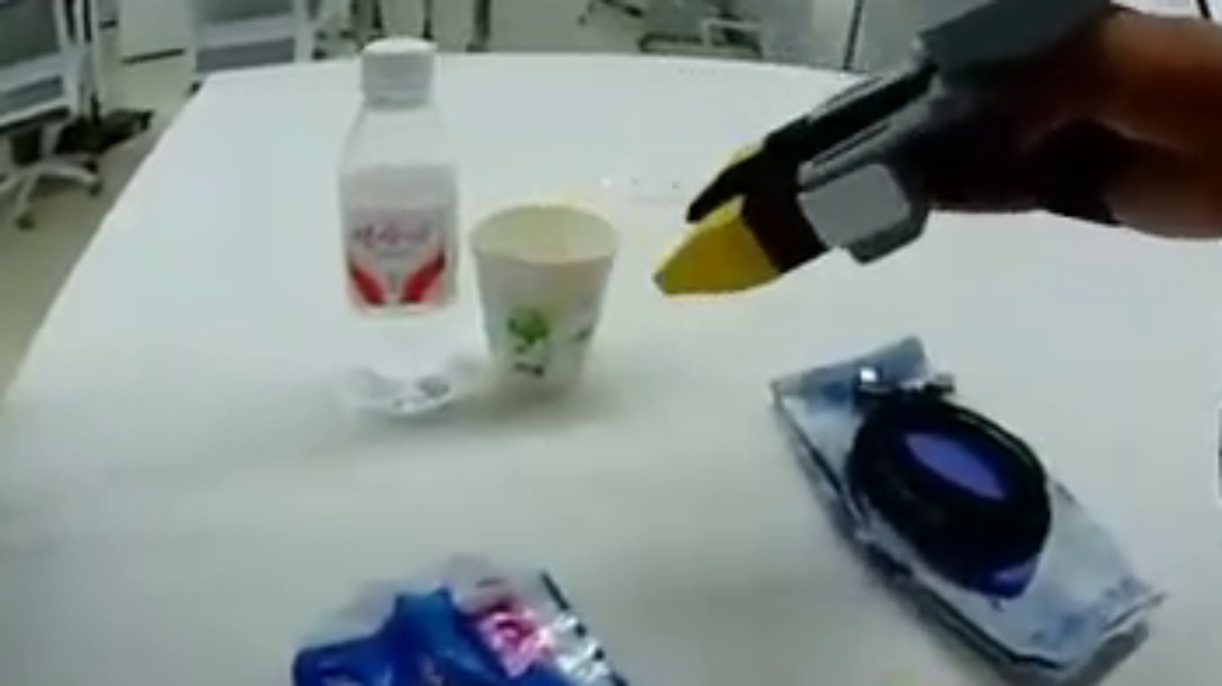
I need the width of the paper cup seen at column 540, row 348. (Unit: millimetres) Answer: I'd put it at 59mm.
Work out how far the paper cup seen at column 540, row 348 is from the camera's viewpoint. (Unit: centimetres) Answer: Roughly 36.2cm.
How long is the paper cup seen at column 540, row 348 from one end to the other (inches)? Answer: That's around 3.8in.
